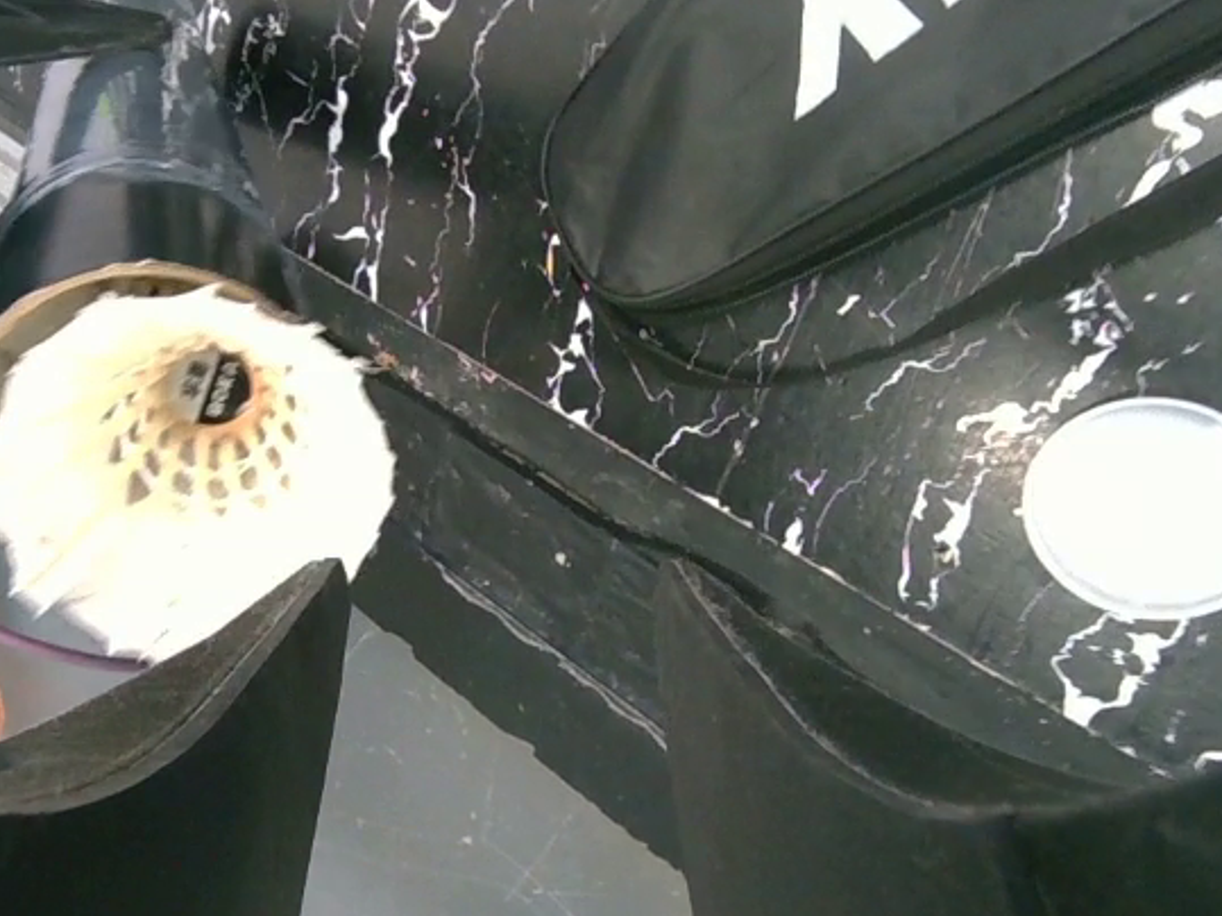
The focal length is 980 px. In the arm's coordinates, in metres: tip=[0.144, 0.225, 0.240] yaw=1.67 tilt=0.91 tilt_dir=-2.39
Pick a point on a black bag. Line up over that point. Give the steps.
Black bag: pixel (878, 48)
Where the gripper would land: (926, 418)
Gap right in the image ~ -0.019 m
Gap up in the image ~ 0.115 m
Image right, in the arm's axes = (cos(yaw), sin(yaw)) = (cos(1.67), sin(1.67)) = (-0.099, 0.995)
Image up, in the arm's axes = (-sin(yaw), cos(yaw)) = (-0.995, -0.099)
Move = gap right * image right + gap up * image up = -0.019 * (-0.099, 0.995) + 0.115 * (-0.995, -0.099) = (-0.113, -0.030) m
Goal = tip + move = (0.144, 0.225) + (-0.113, -0.030) = (0.031, 0.195) m
Length of the move = sqrt((-0.113)**2 + (-0.030)**2) = 0.117 m
Already lined up (within 0.02 m)? 0.117 >= 0.02, so no
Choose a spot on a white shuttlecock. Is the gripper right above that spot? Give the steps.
White shuttlecock: pixel (184, 472)
Where the gripper would land: (926, 418)
Gap right in the image ~ -0.071 m
Gap up in the image ~ 0.009 m, after correcting for the viewing angle (in raw pixels, the point is below the landing spot)
Image right, in the arm's axes = (cos(yaw), sin(yaw)) = (cos(1.67), sin(1.67)) = (-0.099, 0.995)
Image up, in the arm's axes = (-sin(yaw), cos(yaw)) = (-0.995, -0.099)
Move = gap right * image right + gap up * image up = -0.071 * (-0.099, 0.995) + 0.009 * (-0.995, -0.099) = (-0.002, -0.072) m
Goal = tip + move = (0.144, 0.225) + (-0.002, -0.072) = (0.142, 0.153) m
Length of the move = sqrt((-0.002)**2 + (-0.072)**2) = 0.072 m
Lined up (within 0.02 m)? 0.072 >= 0.02, so no
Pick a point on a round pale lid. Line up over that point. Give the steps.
Round pale lid: pixel (1159, 513)
Where the gripper would land: (926, 418)
Gap right in the image ~ 0.068 m
Gap up in the image ~ -0.023 m
Image right, in the arm's axes = (cos(yaw), sin(yaw)) = (cos(1.67), sin(1.67)) = (-0.099, 0.995)
Image up, in the arm's axes = (-sin(yaw), cos(yaw)) = (-0.995, -0.099)
Move = gap right * image right + gap up * image up = 0.068 * (-0.099, 0.995) + (-0.023) * (-0.995, -0.099) = (0.016, 0.070) m
Goal = tip + move = (0.144, 0.225) + (0.016, 0.070) = (0.160, 0.295) m
Length of the move = sqrt(0.016**2 + 0.070**2) = 0.072 m
Already lined up (within 0.02 m)? 0.072 >= 0.02, so no
